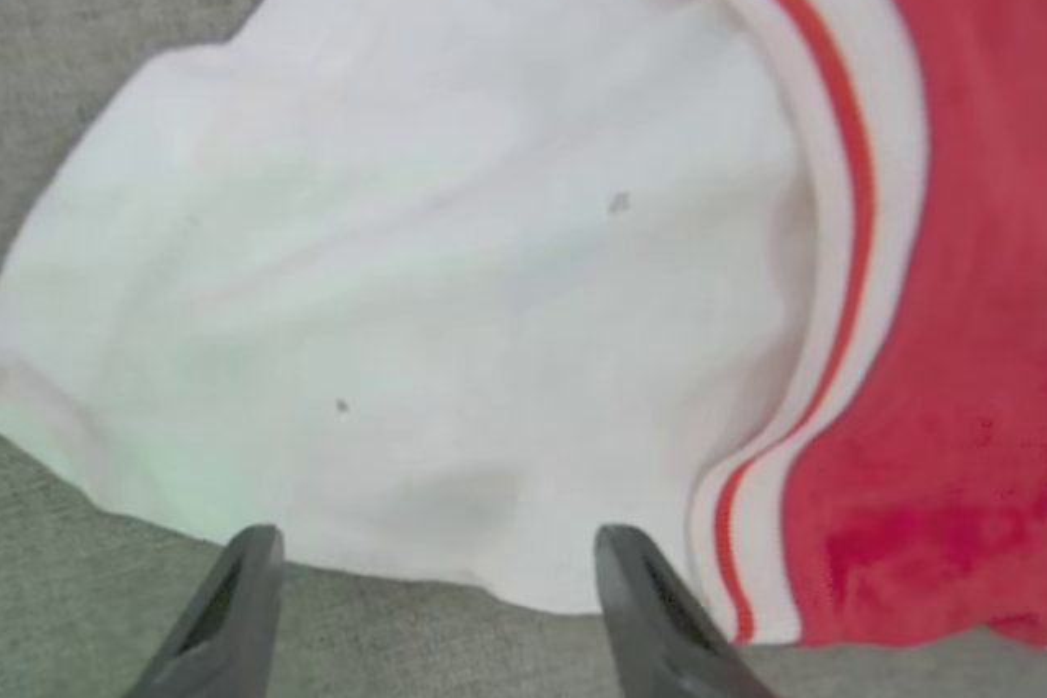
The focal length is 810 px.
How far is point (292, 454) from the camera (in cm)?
11.7
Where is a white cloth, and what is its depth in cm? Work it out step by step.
Pixel: (394, 313)
Opposite edges: (139, 74), (744, 438)
Span in pixels = √((744 - 139)² + (438 - 74)²) = 706 px
Real span ≈ 10.4 cm
Depth = focal length × real span / span in pixels = 810 × 10.4 / 706 = 11.9 cm
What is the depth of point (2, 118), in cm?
12.6
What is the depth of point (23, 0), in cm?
12.9
